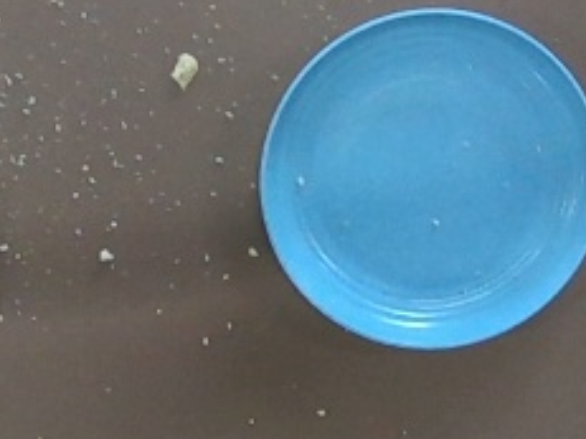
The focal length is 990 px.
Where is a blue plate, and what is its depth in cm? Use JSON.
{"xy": [435, 163], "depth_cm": 57.9}
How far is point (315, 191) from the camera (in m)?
0.58
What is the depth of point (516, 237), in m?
0.58
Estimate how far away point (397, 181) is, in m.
0.58
